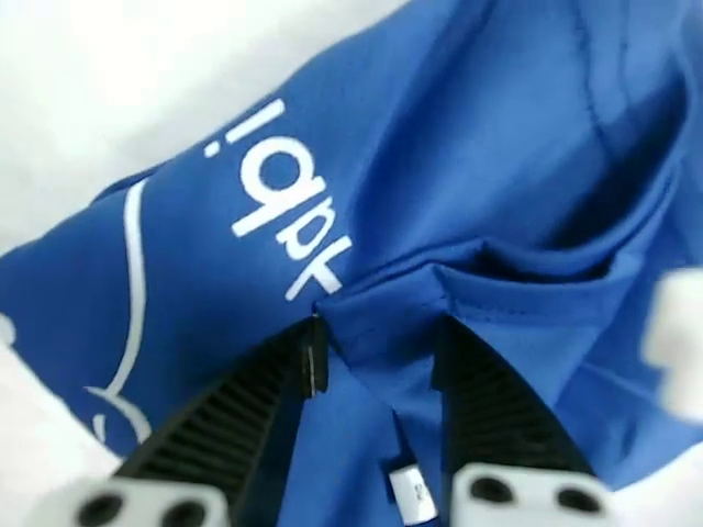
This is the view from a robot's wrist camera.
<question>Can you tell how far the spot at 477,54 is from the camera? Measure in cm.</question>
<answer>10.7 centimetres</answer>
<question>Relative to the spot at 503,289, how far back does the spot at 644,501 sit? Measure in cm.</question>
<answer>5.3 centimetres</answer>
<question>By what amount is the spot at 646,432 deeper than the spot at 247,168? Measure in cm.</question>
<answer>2.4 centimetres</answer>
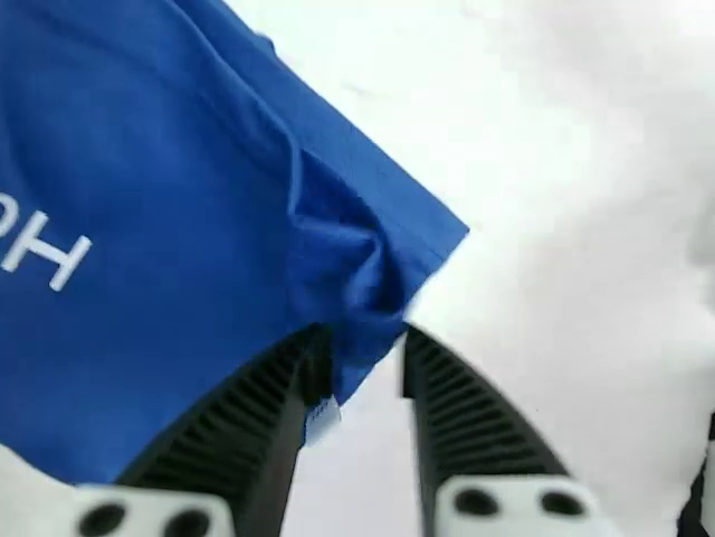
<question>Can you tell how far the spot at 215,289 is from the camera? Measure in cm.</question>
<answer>16.8 centimetres</answer>
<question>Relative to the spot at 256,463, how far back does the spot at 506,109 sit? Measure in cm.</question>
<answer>7.3 centimetres</answer>
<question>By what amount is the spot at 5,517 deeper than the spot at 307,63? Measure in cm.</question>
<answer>6.9 centimetres</answer>
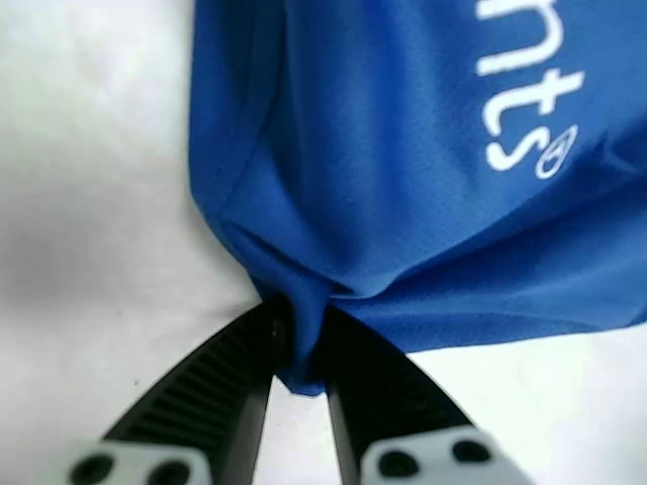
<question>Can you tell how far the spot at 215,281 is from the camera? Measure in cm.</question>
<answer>11.9 centimetres</answer>
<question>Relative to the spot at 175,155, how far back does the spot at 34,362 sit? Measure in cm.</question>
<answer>2.4 centimetres</answer>
